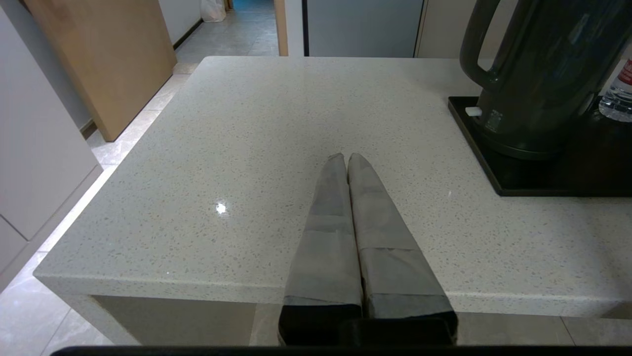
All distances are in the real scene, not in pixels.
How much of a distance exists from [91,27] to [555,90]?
189.5cm

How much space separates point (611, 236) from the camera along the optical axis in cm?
35.9

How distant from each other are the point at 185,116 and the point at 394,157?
1.179 feet

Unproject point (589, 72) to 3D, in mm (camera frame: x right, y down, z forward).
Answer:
(313, -126, 363)

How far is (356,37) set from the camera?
1.655 meters

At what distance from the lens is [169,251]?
359 mm

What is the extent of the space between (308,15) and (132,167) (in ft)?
4.673

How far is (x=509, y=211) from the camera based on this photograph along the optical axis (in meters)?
0.390

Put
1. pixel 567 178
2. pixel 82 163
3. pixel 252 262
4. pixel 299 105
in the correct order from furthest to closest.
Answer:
pixel 82 163, pixel 299 105, pixel 567 178, pixel 252 262

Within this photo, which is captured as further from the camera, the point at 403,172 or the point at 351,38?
the point at 351,38

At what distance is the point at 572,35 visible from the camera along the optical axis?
0.345 m

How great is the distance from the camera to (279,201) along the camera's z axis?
0.409 m

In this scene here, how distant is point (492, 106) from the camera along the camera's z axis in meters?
0.441

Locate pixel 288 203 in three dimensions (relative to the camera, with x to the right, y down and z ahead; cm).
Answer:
(-3.4, 2.7, 40.5)

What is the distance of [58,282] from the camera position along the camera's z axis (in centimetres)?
34.4

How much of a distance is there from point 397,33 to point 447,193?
145.1 cm

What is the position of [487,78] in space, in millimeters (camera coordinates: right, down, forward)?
(223, -136, 415)

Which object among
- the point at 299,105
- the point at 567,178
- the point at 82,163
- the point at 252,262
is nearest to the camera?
the point at 252,262

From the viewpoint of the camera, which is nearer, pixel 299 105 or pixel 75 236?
pixel 75 236

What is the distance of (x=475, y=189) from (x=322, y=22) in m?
1.468

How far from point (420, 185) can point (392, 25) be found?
143.3 cm

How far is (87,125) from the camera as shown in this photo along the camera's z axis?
163.8 centimetres
